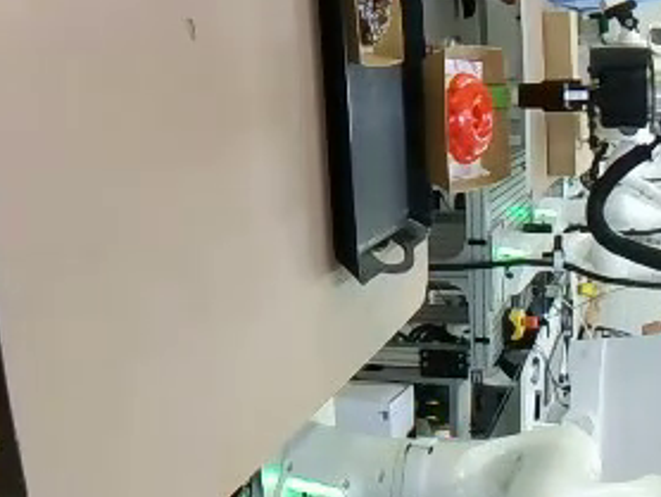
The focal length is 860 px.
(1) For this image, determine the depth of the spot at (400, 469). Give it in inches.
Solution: 41 inches.
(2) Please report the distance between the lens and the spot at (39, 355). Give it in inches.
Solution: 17 inches.
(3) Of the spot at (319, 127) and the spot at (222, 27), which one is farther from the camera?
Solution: The spot at (319, 127).
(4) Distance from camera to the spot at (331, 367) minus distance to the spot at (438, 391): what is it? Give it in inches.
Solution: -93 inches.
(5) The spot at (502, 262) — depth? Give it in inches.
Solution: 100 inches.
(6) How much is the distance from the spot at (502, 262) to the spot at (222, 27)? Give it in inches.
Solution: 80 inches.
